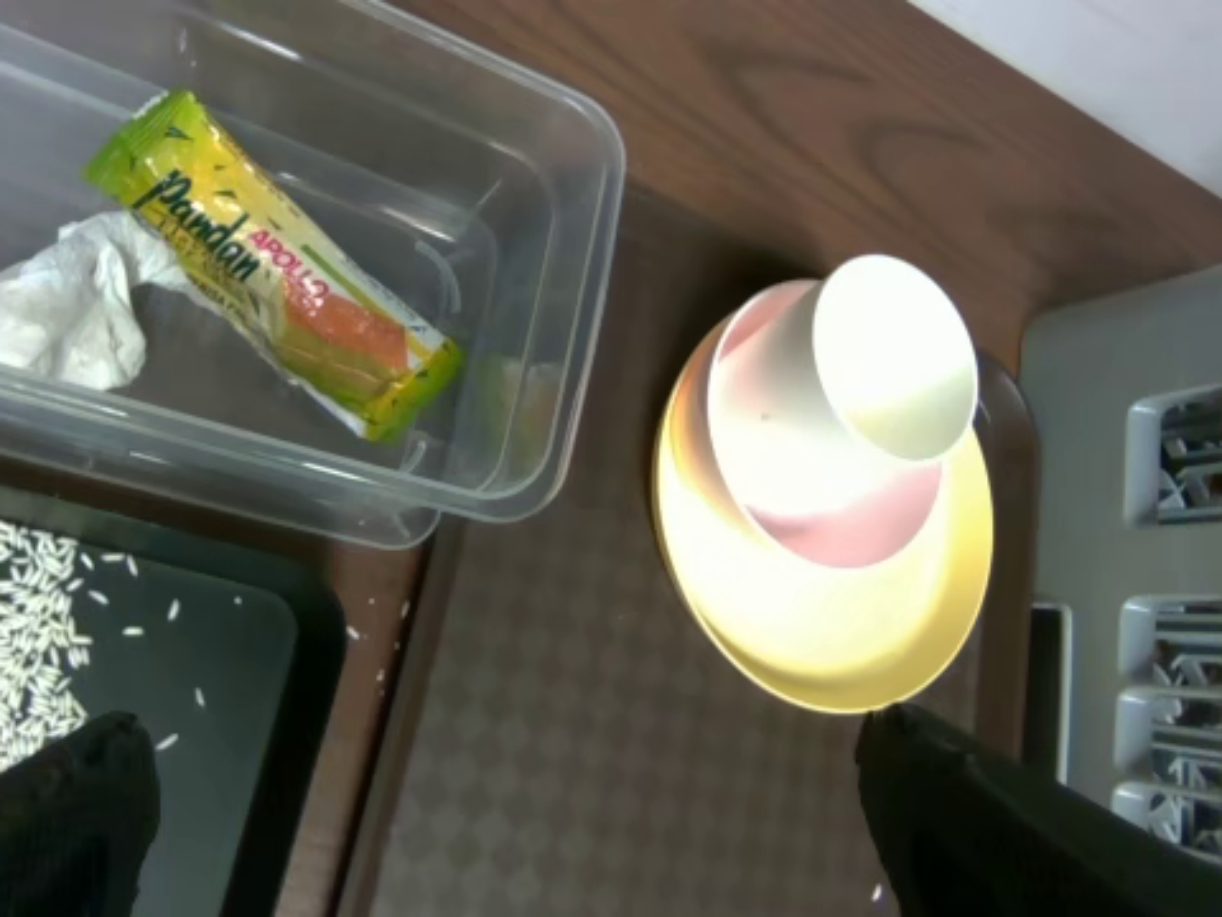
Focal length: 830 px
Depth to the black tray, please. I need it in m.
0.288 m
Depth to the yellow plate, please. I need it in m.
0.374 m
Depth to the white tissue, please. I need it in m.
0.247 m
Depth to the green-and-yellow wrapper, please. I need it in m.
0.298 m
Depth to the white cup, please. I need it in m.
0.295 m
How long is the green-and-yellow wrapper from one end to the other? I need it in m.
0.132 m
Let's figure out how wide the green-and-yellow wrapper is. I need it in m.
0.044 m
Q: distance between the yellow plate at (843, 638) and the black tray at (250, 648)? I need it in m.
0.258 m
